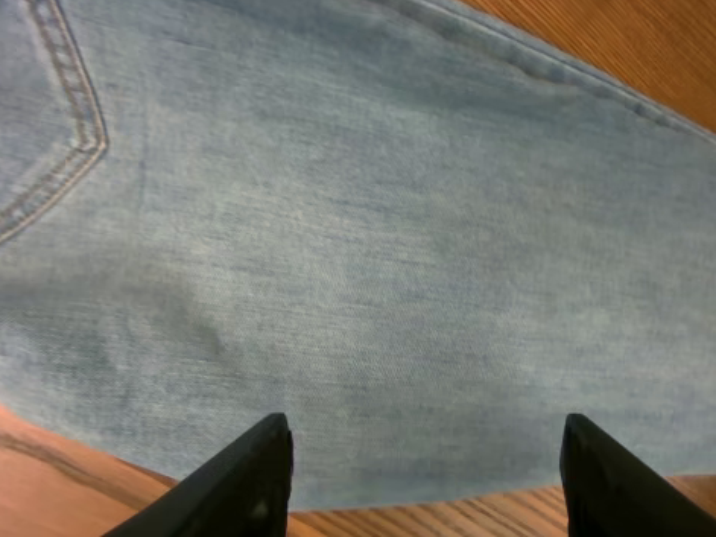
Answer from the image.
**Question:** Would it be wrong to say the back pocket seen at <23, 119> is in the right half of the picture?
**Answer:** Yes.

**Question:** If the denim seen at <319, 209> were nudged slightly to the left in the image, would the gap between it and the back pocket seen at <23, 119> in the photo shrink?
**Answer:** Yes.

